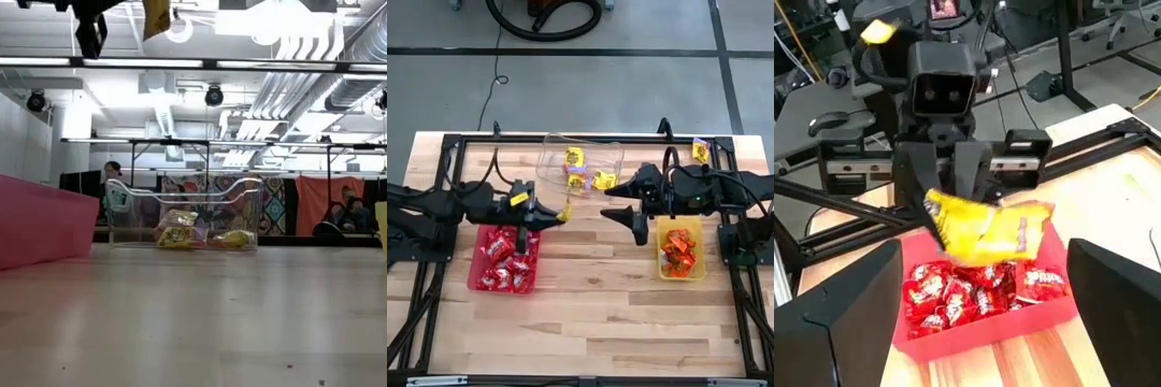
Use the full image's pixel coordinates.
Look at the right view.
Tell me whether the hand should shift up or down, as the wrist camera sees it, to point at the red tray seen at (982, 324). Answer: Down
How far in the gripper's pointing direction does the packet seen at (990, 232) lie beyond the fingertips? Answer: Approximately 0.074 m
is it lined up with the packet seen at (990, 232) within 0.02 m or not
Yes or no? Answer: No
